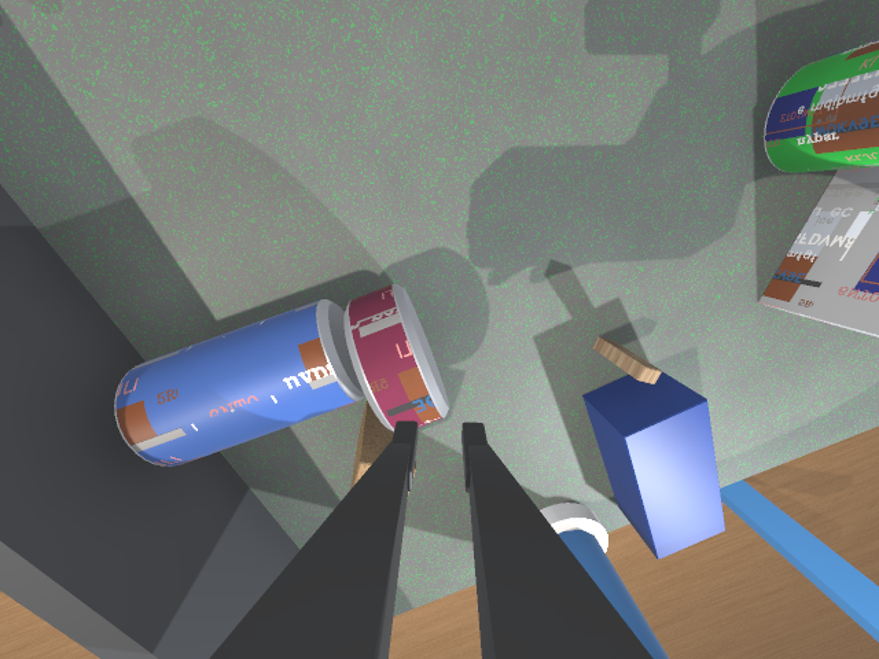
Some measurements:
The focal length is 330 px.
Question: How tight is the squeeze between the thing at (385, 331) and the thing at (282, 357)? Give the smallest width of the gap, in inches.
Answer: 0.3

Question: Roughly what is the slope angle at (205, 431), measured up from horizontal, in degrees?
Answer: 11

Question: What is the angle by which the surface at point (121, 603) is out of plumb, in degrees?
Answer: 0

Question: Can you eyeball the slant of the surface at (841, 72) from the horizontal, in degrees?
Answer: 90

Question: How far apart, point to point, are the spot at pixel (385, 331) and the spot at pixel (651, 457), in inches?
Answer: 8.6

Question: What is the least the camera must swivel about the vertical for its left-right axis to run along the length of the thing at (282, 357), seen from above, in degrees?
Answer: 18

